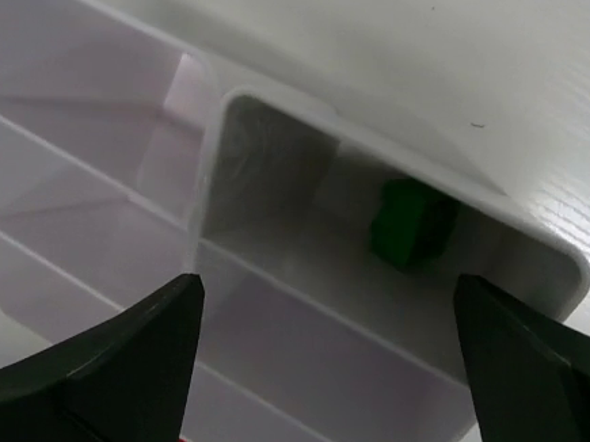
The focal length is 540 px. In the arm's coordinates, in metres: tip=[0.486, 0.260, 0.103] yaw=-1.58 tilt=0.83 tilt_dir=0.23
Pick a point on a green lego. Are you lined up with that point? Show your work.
Green lego: pixel (411, 228)
Going straight down, the gripper lands at: (376, 247)
Offset right in the picture ≈ 0.015 m
Offset up in the picture ≈ 0.009 m
Picture right, in the arm's axes = (cos(yaw), sin(yaw)) = (cos(-1.58), sin(-1.58)) = (-0.009, -1.000)
Picture up, in the arm's axes = (-sin(yaw), cos(yaw)) = (1.000, -0.009)
Move = offset right × picture right + offset up × picture up = 0.015 × (-0.009, -1.000) + 0.009 × (1.000, -0.009) = (0.009, -0.015) m
Target = tip + move = (0.486, 0.260) + (0.009, -0.015) = (0.495, 0.245) m
Distance to move = √(0.009² + (-0.015)²) = 0.017 m
Lined up (within 0.02 m)? 0.017 < 0.02, so yes
